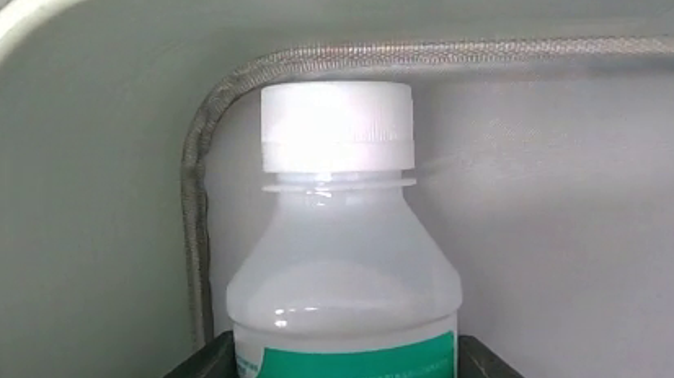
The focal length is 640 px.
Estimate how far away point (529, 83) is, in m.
0.139
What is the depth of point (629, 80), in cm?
13.5
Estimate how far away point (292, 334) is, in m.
0.115
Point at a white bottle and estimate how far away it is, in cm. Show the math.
Pixel: (345, 297)
Endpoints: (237, 353), (454, 353)
Size in pixels = 454 - 237 = 217 px
Actual size: about 4.2 cm
Distance = focal length * actual size / size in pixels = 640 * 4.2 / 217 = 12.4 cm
